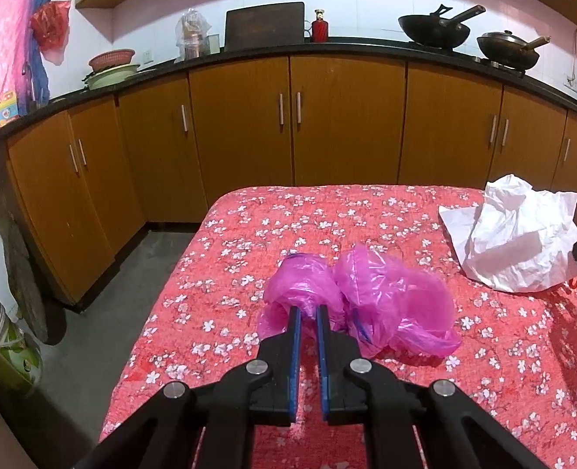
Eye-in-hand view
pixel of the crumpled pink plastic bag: (367, 299)
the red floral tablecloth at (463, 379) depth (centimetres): 13
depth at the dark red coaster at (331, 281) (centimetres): No dark red coaster visible
